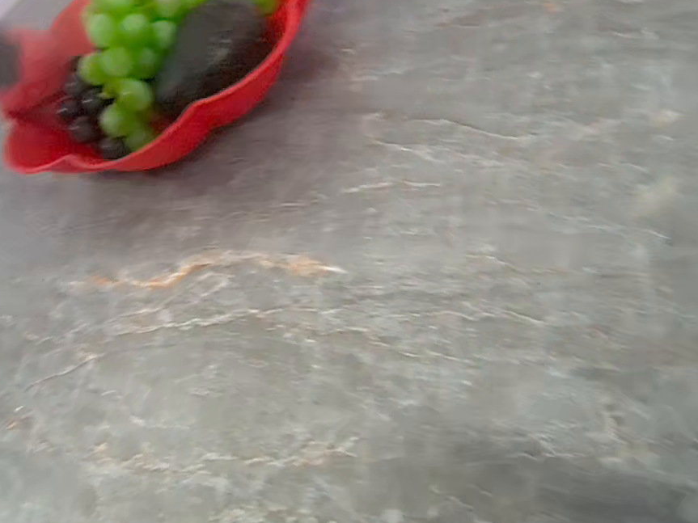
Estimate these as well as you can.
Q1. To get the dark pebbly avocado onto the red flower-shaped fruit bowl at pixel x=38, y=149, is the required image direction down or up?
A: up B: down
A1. B: down

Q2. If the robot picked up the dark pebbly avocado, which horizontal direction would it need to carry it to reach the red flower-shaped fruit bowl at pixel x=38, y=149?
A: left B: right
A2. A: left

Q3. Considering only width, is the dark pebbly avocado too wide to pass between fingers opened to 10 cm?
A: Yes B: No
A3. B: No

